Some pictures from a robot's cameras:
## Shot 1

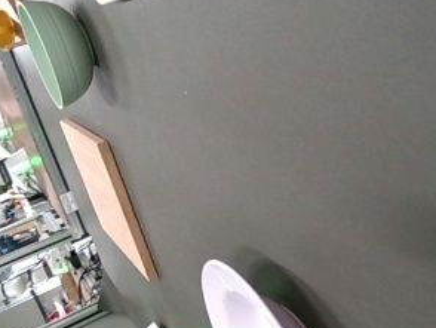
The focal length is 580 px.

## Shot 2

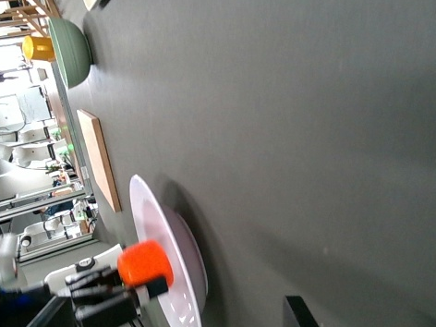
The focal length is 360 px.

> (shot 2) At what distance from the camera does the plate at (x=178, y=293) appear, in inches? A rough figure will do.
around 17 inches
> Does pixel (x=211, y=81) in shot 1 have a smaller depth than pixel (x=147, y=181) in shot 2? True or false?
true
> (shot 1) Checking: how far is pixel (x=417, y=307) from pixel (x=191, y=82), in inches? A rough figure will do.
around 10 inches
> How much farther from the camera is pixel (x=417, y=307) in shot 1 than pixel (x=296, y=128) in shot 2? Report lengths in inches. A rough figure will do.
4 inches
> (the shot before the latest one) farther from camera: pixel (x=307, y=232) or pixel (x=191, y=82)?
pixel (x=191, y=82)
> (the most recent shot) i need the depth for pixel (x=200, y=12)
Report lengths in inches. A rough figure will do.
around 10 inches
